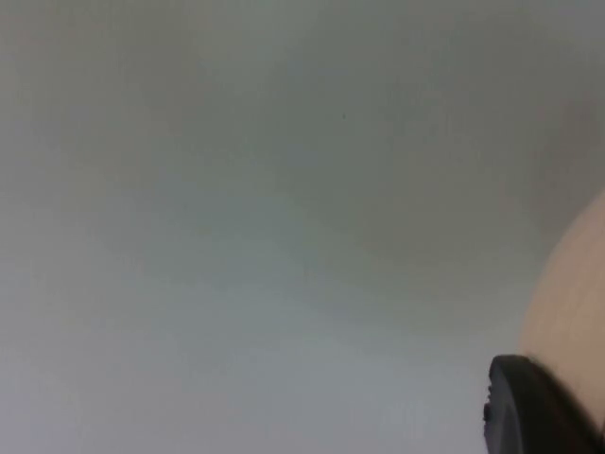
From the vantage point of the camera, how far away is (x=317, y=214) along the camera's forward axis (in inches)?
9.15

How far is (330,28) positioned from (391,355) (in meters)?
0.134

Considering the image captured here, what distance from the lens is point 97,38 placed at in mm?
214

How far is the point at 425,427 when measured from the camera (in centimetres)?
25.0

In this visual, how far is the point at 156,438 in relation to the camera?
23.6cm

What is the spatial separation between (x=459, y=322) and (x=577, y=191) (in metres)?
0.072

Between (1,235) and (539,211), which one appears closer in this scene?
(1,235)

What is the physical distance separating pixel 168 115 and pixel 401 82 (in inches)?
3.59

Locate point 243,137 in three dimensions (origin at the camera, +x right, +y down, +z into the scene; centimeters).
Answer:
(-2.4, -3.9, 22.5)

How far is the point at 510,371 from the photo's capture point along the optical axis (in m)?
0.109

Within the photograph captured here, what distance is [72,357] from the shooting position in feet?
0.748

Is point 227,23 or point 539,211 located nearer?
point 227,23

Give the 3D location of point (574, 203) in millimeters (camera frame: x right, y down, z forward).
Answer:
(110, -14, 241)

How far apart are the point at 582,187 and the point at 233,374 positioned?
0.162 metres

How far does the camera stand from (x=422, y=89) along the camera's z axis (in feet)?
0.757

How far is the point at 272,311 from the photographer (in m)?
0.235

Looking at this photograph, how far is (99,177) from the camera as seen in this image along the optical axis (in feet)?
0.723

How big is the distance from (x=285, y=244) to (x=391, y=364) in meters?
0.068

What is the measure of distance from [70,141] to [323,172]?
0.096 meters

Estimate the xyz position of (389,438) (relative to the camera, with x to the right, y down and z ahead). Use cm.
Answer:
(3.6, 8.6, 24.9)
